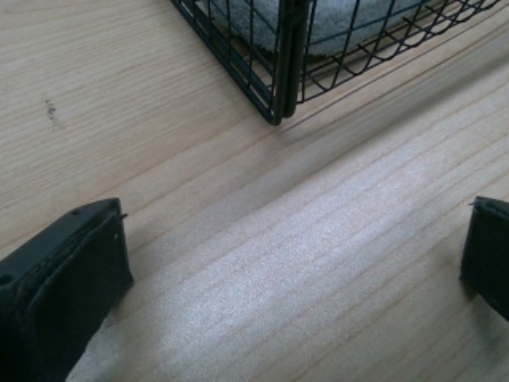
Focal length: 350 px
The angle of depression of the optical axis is 64 degrees.
